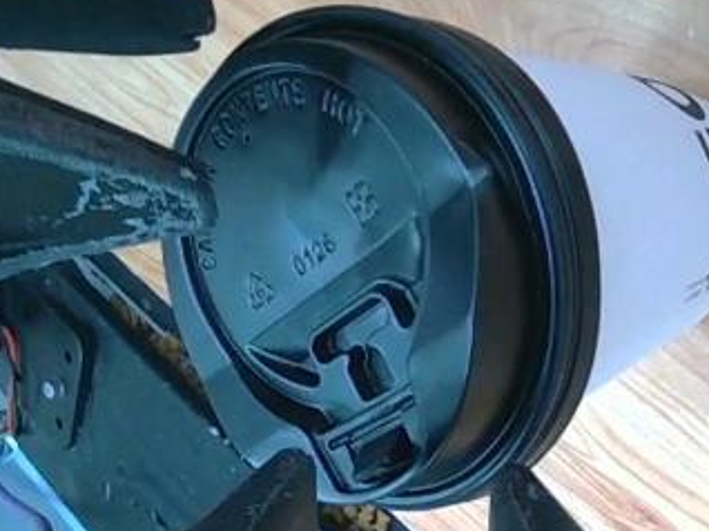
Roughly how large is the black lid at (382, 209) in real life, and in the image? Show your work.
Real size ≈ 7.8 cm
Endpoints: (382, 14), (382, 500)
Size in pixels = 500 - 14 = 486 px
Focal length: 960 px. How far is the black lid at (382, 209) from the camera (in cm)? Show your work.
Distance from the camera = focal length * real size / size in pixels = 960 * 7.8 / 486 = 15.4 cm
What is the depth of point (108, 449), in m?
0.46
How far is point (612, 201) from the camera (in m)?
0.16
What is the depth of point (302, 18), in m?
0.16
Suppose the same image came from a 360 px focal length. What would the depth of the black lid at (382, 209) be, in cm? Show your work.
Distance from the camera = focal length * real size / size in pixels = 360 * 7.8 / 486 = 5.8 cm
